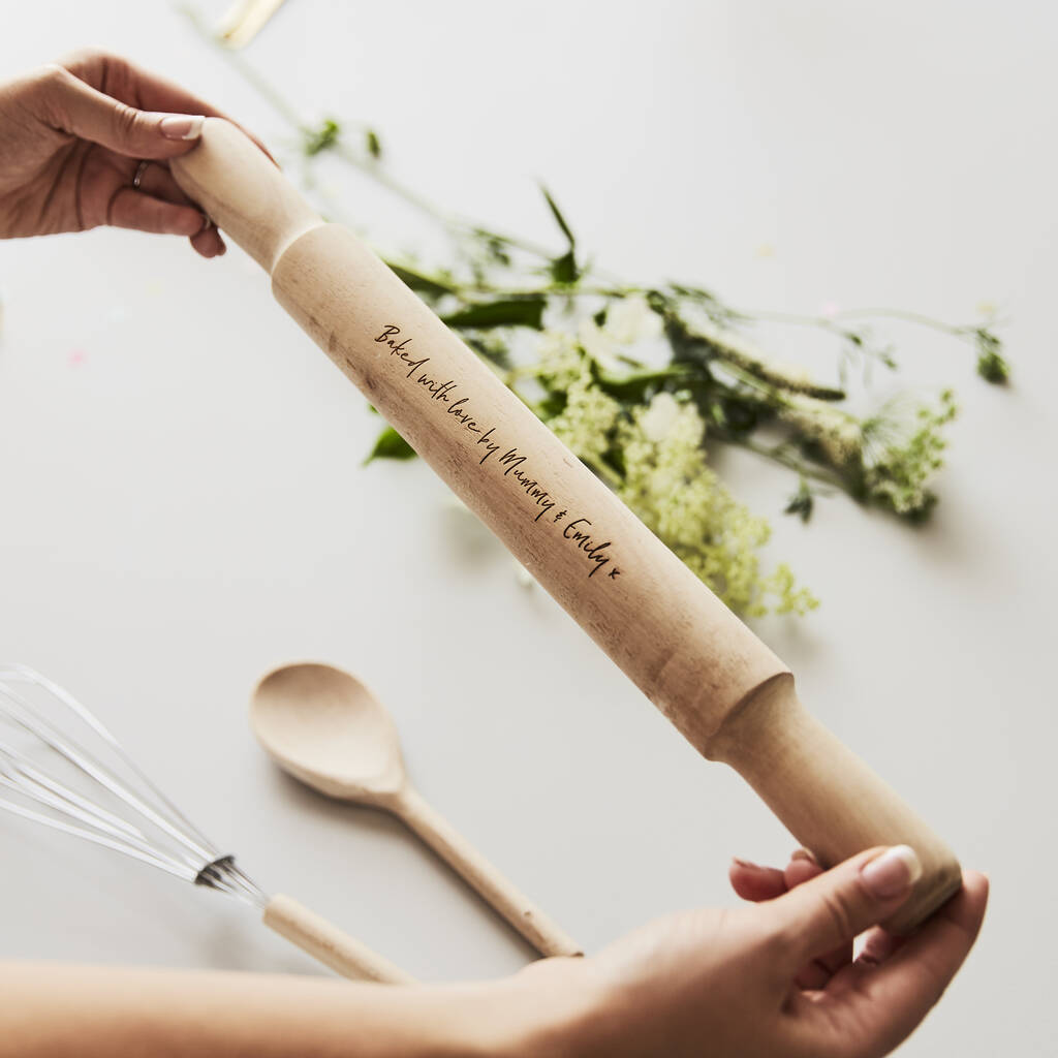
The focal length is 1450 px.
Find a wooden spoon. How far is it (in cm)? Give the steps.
Position in the image: (373, 775)
Endpoints: (266, 676), (580, 953)
Span in pixels = sqrt((580 - 266)**2 + (953 - 676)**2) = 419 px
Physical span ~ 19.8 cm
Depth = focal length * physical span / span in pixels = 1450 * 19.8 / 419 = 68.5 cm
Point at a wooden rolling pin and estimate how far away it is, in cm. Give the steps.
Position in the image: (558, 518)
Endpoints: (195, 149), (938, 905)
Span in pixels = sqrt((938 - 195)**2 + (905 - 149)**2) = 1060 px
Physical span ~ 38.3 cm
Depth = focal length * physical span / span in pixels = 1450 * 38.3 / 1060 = 52.4 cm
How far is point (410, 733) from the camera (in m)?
0.70
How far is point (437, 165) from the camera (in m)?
0.86
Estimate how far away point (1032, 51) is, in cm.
86.2
